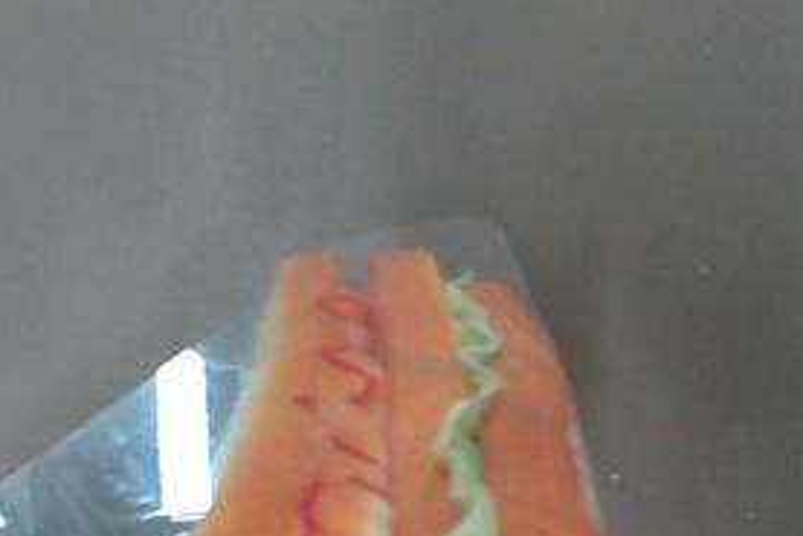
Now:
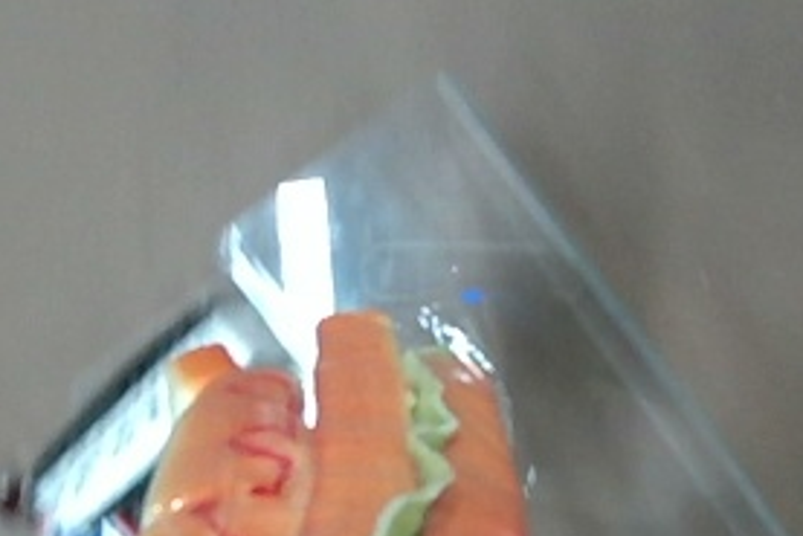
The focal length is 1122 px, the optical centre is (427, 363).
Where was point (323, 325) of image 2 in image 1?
moved
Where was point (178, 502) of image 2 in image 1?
moved
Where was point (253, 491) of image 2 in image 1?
moved
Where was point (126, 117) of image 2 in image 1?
out of view
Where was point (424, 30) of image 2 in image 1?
[289, 175]
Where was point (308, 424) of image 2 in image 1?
moved
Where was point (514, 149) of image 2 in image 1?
hidden
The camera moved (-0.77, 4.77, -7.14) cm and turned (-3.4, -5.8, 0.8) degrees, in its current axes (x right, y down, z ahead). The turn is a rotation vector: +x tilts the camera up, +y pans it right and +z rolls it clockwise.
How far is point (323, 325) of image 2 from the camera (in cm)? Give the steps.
Same point in image 1: it moved, so can't triangulate
Depth ≈ 14.8 cm
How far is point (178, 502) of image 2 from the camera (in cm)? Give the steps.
Same point in image 1: it moved, so can't triangulate
Depth ≈ 11.8 cm
